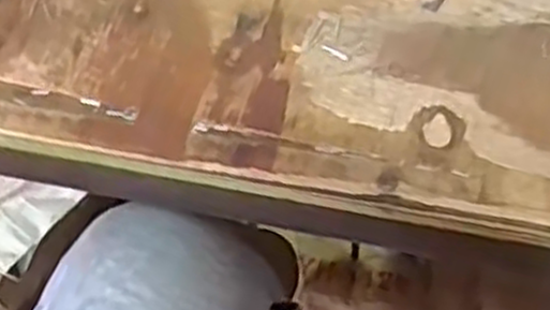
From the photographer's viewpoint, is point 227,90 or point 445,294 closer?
point 227,90

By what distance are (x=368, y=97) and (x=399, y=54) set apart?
0.031 meters

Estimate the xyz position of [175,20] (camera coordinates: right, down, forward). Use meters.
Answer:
(-0.051, -0.069, 0.432)

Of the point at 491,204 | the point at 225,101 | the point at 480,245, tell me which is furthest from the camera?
the point at 480,245

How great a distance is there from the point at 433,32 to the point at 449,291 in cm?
72.1

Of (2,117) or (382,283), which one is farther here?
(382,283)

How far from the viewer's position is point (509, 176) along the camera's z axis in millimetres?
375

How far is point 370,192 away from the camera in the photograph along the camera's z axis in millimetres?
379

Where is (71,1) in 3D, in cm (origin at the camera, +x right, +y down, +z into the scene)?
(-10.6, -8.0, 44.3)

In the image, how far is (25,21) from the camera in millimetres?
437

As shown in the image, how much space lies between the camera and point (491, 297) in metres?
1.057

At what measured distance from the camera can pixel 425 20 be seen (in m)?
0.422

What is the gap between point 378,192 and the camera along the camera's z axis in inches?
14.89

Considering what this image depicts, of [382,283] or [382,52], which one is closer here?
[382,52]

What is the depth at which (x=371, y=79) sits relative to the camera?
40.7 centimetres

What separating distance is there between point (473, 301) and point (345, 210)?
0.732m

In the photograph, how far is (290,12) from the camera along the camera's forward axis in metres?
0.429

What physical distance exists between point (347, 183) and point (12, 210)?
551 millimetres

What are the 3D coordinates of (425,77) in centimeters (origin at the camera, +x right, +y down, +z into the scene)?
(7.4, -3.8, 40.6)

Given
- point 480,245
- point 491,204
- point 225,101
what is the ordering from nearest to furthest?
point 491,204
point 225,101
point 480,245

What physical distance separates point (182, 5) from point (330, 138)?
112mm

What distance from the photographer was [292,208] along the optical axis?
40.6cm
